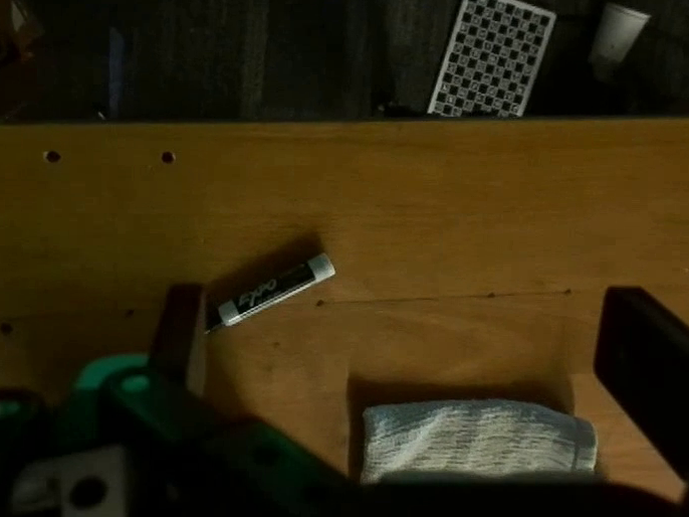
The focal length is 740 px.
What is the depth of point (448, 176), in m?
0.574
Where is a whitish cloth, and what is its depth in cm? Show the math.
Position in the image: (496, 438)
Endpoints: (366, 443), (595, 433)
Size in the image = sqrt((595 - 366)**2 + (443 - 433)**2) = 229 px
True size ~ 19.3 cm
Distance = focal length * true size / size in the image = 740 * 19.3 / 229 = 62.4 cm
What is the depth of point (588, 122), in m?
0.584
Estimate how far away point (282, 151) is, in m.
0.547
